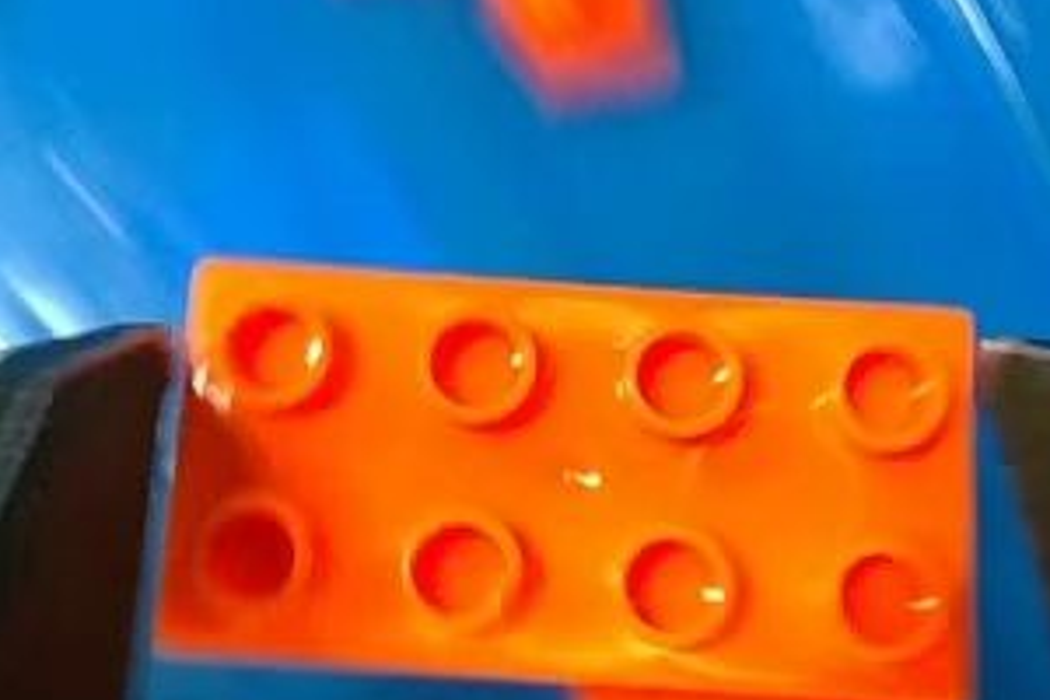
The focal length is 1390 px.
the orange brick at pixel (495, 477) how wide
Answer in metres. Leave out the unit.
0.028

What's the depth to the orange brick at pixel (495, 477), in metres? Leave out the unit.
0.097

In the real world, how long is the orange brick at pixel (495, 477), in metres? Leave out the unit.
0.056

